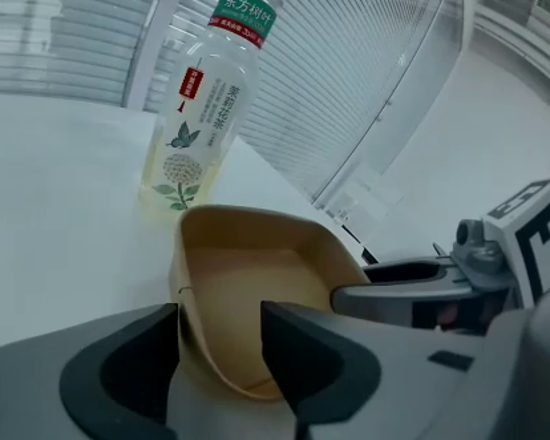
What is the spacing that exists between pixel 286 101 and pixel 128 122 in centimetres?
44.6

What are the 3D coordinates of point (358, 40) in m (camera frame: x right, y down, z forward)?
(0.306, -0.559, 0.518)

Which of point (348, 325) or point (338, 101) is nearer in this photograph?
point (348, 325)

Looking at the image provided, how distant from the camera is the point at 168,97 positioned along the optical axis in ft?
0.346

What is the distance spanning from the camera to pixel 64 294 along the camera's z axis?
0.072 metres

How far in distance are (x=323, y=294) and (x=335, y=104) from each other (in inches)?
28.40

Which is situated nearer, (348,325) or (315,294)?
(348,325)

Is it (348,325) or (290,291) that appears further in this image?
(290,291)

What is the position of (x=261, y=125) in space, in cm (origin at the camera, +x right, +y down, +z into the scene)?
(-3.1, -26.8, 54.0)

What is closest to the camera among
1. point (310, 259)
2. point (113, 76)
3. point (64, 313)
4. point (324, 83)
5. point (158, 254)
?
point (64, 313)

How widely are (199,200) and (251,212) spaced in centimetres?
5.4

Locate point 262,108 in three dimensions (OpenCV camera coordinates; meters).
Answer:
(-0.022, -0.299, 0.498)

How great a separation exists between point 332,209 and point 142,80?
1.338m

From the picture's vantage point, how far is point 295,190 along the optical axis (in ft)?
1.307

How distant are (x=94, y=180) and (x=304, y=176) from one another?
0.858 m

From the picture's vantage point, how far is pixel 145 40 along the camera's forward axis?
202 mm

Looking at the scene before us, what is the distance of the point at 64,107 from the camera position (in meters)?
0.162

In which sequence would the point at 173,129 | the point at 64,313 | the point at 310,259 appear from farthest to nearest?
the point at 310,259, the point at 173,129, the point at 64,313

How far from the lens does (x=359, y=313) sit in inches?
5.43

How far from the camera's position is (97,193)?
128 mm

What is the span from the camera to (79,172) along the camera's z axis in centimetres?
12.6

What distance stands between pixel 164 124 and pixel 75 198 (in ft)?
0.326

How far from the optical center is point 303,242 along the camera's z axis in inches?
6.86
